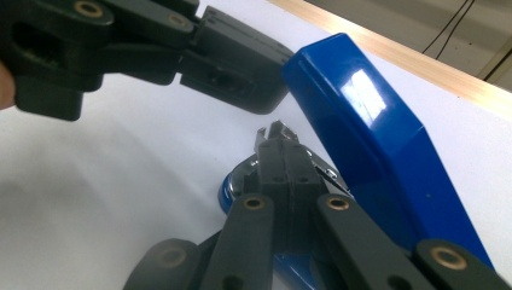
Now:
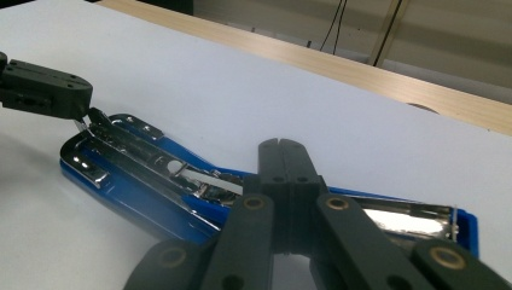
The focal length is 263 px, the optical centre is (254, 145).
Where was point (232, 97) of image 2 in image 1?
hidden
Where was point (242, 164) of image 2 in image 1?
hidden
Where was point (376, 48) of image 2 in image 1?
[486, 69]
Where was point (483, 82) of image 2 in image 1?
out of view
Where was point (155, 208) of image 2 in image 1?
out of view
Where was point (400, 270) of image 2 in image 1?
on the gripper
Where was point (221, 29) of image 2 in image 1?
[358, 31]
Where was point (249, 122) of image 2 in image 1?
hidden
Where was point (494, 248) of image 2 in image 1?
out of view
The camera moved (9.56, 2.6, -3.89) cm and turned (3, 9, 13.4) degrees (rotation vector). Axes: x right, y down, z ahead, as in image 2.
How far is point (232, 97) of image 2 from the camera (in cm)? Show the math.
Same point in image 1: hidden, so can't triangulate
Depth by eye ≈ 24.0 cm
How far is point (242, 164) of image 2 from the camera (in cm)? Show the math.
Same point in image 1: hidden, so can't triangulate
Depth by eye ≈ 18.3 cm
